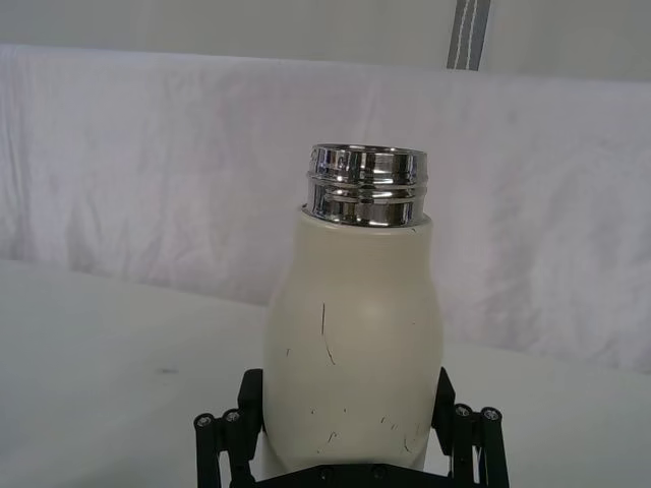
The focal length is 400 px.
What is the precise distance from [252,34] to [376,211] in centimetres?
73.5

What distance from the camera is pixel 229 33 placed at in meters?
0.74

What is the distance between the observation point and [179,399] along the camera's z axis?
33.7cm

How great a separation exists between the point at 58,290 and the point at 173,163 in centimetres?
22.4

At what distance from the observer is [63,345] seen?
1.307 ft

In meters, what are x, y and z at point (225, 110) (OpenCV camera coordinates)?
(-0.137, -0.185, 0.525)

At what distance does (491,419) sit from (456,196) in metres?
0.38

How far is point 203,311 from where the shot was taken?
0.49 metres

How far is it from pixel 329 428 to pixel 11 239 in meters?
0.74

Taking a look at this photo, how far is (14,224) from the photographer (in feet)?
2.12

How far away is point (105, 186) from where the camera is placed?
1.955 feet

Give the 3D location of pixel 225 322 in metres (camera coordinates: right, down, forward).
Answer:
(-0.122, 0.085, 0.469)

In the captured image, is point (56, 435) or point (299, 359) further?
point (56, 435)

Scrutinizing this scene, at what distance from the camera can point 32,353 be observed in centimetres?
38.1

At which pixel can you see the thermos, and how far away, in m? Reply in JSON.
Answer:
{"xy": [356, 325], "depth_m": 0.126}

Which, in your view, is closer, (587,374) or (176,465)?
(176,465)

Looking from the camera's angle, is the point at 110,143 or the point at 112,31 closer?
the point at 110,143

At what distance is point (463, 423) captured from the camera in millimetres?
147
